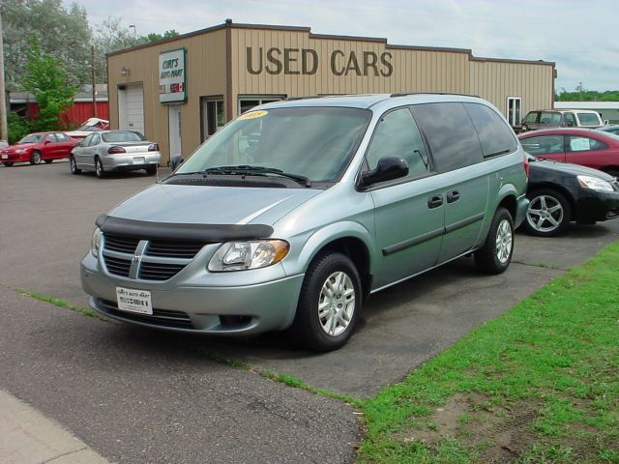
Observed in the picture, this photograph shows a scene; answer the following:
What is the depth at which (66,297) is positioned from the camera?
7191 mm

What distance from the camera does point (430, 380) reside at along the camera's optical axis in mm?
4574

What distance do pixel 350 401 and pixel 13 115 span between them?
5026 cm

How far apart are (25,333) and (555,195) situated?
7.16 m

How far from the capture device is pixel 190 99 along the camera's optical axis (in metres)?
25.0

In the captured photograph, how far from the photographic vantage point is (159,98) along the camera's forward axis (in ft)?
88.8

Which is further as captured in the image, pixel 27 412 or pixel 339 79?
pixel 339 79

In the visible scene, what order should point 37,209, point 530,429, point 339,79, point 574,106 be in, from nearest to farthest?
point 530,429
point 37,209
point 339,79
point 574,106

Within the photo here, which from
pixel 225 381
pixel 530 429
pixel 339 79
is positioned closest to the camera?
pixel 530 429

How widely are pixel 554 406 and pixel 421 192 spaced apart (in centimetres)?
247

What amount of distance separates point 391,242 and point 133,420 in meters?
2.53

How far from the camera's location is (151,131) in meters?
28.2

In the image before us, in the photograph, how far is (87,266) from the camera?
5.40 metres

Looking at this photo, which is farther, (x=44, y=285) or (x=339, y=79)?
(x=339, y=79)

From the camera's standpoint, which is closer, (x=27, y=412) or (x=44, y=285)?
(x=27, y=412)

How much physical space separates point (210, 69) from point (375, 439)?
21098 millimetres

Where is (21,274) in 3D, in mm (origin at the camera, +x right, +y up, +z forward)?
(-3323, -486, 8430)

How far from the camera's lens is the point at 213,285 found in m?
4.67

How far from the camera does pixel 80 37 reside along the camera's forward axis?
6925 cm

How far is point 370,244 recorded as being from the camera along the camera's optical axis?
218 inches

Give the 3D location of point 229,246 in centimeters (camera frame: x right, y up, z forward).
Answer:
(-52, -10, 475)

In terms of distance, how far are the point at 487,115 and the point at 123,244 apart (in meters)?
4.39

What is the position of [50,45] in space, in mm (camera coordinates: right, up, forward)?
(-24058, 17313, 67875)
